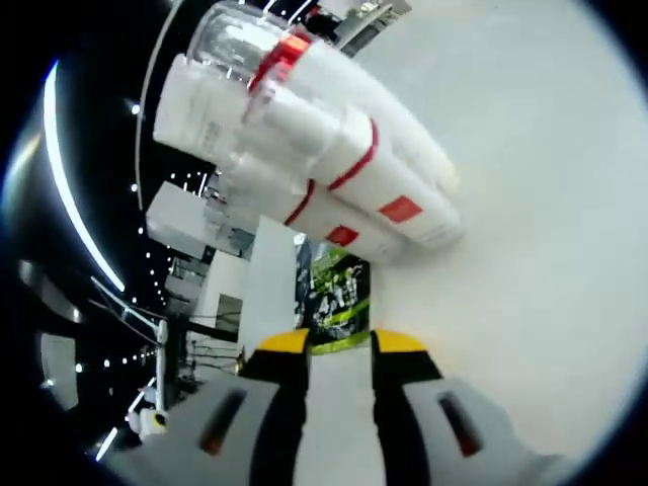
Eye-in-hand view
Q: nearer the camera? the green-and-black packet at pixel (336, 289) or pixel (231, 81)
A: pixel (231, 81)
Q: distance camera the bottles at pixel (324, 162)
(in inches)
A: 2.7 inches
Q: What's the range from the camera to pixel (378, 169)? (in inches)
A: 2.8 inches
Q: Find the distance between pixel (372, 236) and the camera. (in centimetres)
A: 11.6 centimetres
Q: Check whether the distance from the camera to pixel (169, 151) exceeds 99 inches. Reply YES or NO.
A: YES
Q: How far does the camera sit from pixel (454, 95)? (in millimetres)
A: 144 millimetres
